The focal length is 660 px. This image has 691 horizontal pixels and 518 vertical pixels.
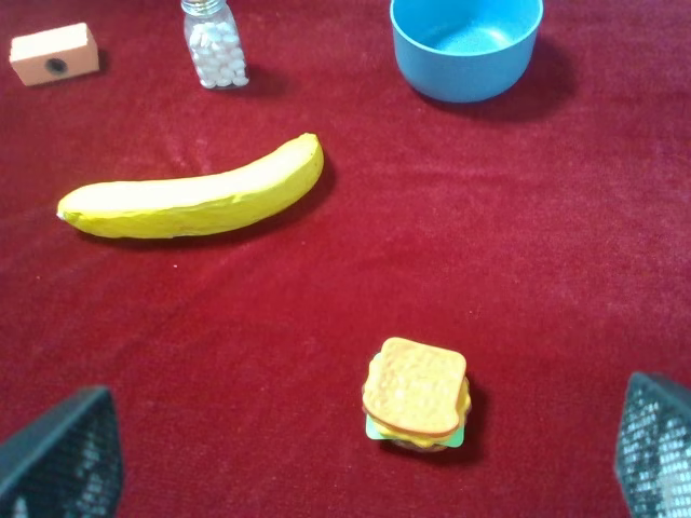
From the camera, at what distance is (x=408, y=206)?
1.526 feet

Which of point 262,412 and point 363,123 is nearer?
point 262,412

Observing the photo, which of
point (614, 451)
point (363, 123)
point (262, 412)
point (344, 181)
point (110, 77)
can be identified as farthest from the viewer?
point (110, 77)

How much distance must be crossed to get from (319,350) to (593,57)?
0.337 m

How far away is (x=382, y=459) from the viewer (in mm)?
365

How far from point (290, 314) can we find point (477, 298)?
120 millimetres

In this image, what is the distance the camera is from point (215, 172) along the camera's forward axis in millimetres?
499

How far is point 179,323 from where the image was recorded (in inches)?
16.80

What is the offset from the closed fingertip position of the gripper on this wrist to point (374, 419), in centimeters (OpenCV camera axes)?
(1.2, 5.6, 23.3)

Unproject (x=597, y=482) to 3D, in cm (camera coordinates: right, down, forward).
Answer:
(13.1, 11.7, 34.8)

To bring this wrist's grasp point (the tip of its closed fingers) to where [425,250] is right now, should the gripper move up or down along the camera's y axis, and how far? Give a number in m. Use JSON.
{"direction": "up", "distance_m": 0.036}

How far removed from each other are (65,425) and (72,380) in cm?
34.1

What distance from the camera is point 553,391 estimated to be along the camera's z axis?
1.241 ft

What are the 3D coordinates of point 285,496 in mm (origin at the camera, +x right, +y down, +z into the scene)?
(-34, 128, 358)

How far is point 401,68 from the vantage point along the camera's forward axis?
0.525 m

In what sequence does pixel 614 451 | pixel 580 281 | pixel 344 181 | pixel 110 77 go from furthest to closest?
1. pixel 110 77
2. pixel 344 181
3. pixel 580 281
4. pixel 614 451

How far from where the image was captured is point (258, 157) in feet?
1.655

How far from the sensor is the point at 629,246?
16.98 inches

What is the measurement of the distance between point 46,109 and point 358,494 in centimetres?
41.3

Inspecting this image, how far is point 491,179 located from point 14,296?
1.117ft

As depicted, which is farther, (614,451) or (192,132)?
(192,132)

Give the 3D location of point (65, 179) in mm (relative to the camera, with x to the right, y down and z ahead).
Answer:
(-216, -61, 508)

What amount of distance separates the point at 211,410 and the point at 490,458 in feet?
0.533

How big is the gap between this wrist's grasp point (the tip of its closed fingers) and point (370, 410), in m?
0.235

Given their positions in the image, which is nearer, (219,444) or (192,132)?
(219,444)

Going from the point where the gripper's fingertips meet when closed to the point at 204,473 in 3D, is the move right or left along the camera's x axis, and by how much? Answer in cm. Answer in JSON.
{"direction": "left", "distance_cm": 8.2}

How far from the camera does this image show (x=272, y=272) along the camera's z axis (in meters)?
0.442
